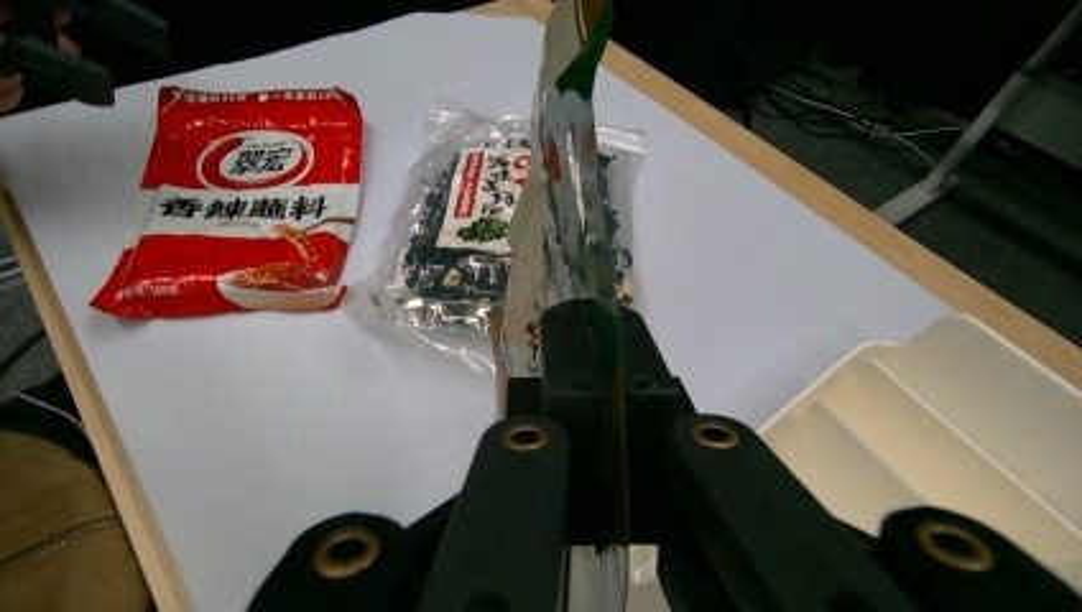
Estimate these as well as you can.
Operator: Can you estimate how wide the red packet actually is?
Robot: ~0.153 metres
